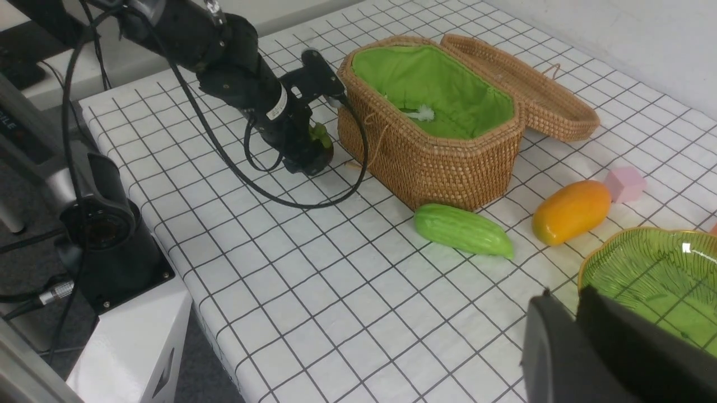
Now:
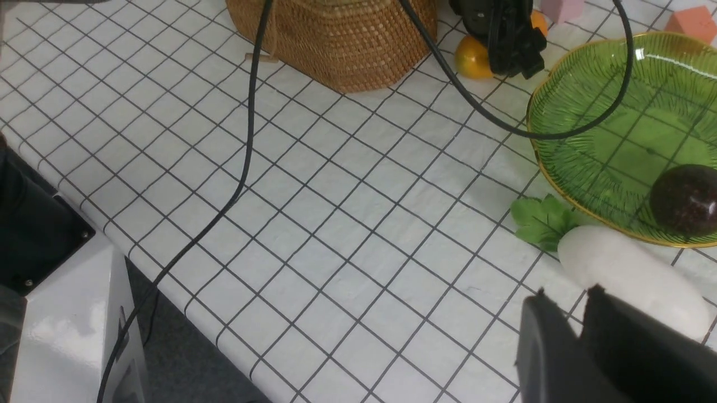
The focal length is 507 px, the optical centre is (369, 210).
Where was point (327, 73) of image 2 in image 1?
[409, 193]
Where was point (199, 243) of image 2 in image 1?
[264, 308]
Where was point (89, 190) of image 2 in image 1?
[181, 239]
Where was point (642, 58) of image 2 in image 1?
[687, 252]
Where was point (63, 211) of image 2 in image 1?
[155, 251]
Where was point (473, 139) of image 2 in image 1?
[525, 282]
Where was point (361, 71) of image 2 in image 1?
[439, 199]
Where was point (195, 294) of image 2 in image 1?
[250, 354]
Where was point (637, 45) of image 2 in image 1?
[684, 239]
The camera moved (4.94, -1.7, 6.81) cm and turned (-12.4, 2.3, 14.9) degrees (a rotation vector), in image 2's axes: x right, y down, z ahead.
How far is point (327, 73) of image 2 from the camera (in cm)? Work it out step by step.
In image 1: (409, 193)
Lens distortion: small
With the camera's turn undone = (409, 193) rotated by (12.4, -2.3, -14.9) degrees = (369, 74)
Shift in x = 369 − 327 = 42 px
Pixels from centre = 369 − 369 = 0 px
Depth = (focal length × move right − pixels from centre × move ahead) / shift = (507 × 4.94 − 0 × 6.81) / 42 = (2504.58 − 0) / 42 = 2504.58 / 42 = 59.6 cm
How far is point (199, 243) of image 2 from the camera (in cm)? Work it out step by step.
In image 1: (264, 308)
Lens distortion: small
With the camera's turn undone = (264, 308) rotated by (12.4, -2.3, -14.9) degrees = (260, 224)
Shift in x = 260 − 199 = 61 px
Pixels from centre = 260 − 369 = -109 px
Depth = (focal length × move right − pixels from centre × move ahead) / shift = (507 × 4.94 − (-109) × 6.81) / 61 = (2504.58 − (-742.29)) / 61 = 3246.87 / 61 = 53.2 cm
